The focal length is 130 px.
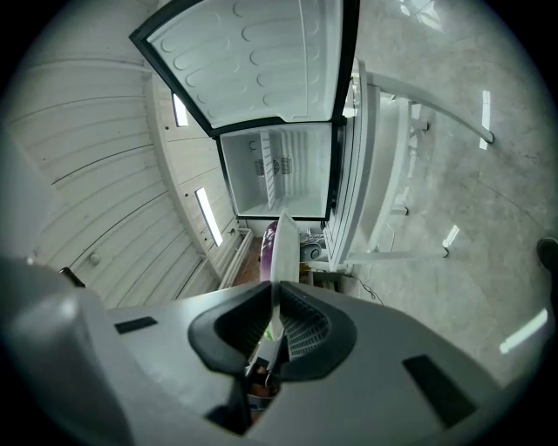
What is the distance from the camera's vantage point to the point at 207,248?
247.9 cm

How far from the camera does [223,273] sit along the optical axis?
3172mm

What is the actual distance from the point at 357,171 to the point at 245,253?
3920 mm

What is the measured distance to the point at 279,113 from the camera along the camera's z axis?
33.2 centimetres

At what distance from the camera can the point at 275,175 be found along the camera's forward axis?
28.48 inches

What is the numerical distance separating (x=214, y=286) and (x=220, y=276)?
37.3 centimetres

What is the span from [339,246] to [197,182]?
2776 millimetres

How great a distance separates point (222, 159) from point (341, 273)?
296.6 cm

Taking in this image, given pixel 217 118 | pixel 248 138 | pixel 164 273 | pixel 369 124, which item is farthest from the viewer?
pixel 164 273

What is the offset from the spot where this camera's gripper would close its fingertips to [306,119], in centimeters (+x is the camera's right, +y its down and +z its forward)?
(8.6, -33.6, 20.8)

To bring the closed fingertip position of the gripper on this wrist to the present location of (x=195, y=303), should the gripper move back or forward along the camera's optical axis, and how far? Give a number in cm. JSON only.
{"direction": "back", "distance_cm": 4.3}

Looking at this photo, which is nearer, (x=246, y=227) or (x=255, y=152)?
(x=255, y=152)

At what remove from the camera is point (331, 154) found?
1.429 feet

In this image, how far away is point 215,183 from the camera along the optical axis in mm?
2971

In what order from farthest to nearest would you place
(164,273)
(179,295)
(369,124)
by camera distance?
1. (179,295)
2. (164,273)
3. (369,124)

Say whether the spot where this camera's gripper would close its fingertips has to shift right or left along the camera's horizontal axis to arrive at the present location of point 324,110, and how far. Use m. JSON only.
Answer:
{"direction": "right", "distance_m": 0.134}

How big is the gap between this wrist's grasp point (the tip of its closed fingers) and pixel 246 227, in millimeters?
4311

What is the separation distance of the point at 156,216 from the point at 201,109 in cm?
200.6

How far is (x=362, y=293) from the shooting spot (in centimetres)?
158.7

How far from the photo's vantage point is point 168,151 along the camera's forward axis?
1.427 meters

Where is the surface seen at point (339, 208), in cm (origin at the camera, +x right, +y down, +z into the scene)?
(25.5, -4.8, 51.9)

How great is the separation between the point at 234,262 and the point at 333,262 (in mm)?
3250

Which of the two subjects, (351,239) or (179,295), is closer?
(351,239)

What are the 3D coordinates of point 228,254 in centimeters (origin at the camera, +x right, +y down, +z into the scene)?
(-139.7, 98.0, 352.9)

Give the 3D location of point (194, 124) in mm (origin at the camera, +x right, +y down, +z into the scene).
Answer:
(-1650, -1903, 2005)

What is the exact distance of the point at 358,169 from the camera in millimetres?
339

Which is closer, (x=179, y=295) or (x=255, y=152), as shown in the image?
(x=255, y=152)
